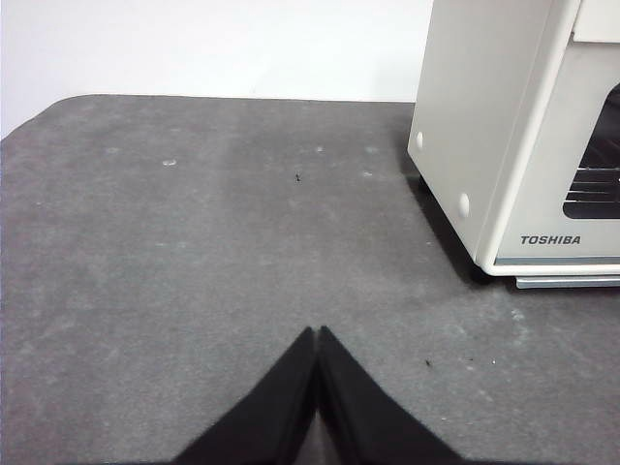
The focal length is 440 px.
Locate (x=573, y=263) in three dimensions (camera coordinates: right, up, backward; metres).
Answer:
(0.174, -0.021, -0.300)

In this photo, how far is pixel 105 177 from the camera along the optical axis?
0.450 meters

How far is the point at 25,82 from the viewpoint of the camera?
65.9 centimetres

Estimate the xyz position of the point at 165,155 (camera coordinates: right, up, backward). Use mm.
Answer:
(-173, 88, -503)

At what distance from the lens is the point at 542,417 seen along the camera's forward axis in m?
0.240

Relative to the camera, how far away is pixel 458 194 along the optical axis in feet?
1.083

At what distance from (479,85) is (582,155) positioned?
0.082 meters

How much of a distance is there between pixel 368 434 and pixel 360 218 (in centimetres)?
33.7

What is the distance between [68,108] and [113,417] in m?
0.533

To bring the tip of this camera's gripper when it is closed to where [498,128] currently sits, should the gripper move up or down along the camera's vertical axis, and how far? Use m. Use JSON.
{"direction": "up", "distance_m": 0.094}

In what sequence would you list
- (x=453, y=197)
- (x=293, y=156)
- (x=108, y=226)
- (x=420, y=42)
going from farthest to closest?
(x=420, y=42), (x=293, y=156), (x=108, y=226), (x=453, y=197)

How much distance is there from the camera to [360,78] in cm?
68.8

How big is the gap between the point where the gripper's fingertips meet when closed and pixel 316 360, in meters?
0.019

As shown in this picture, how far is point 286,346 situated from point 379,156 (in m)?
0.316

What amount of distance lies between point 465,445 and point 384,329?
0.276 feet

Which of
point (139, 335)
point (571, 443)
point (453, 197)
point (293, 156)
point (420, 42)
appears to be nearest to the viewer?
point (571, 443)

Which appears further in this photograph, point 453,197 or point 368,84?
point 368,84

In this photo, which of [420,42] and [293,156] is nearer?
[293,156]

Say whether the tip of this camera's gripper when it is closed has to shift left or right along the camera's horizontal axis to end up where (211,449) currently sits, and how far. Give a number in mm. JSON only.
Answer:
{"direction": "left", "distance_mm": 17}

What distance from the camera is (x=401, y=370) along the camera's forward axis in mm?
262

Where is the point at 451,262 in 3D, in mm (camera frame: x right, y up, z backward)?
(108, -23, -354)

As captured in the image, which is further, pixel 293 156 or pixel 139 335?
pixel 293 156

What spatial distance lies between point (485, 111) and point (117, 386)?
0.277 m

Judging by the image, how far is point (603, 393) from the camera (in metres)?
0.254

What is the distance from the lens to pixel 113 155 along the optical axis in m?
0.497

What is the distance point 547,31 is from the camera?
0.724 ft

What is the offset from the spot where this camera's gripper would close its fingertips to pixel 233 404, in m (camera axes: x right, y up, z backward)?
(-0.046, -0.063, -0.115)
